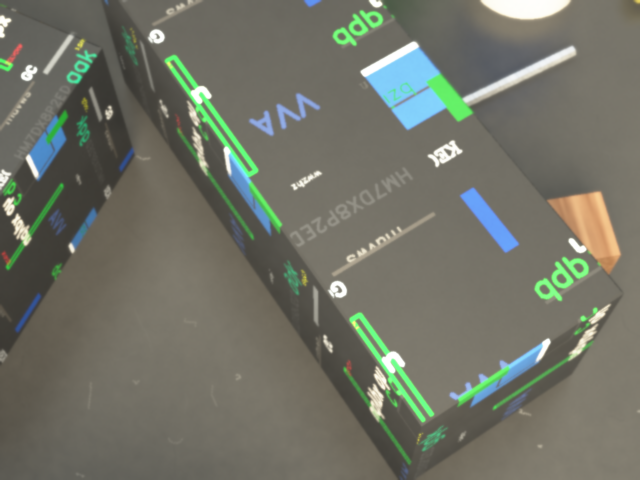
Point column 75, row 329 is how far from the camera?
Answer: Around 39.0 cm.
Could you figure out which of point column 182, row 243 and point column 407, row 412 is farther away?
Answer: Farther: point column 182, row 243
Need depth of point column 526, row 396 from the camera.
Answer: Somewhere near 36.4 cm.
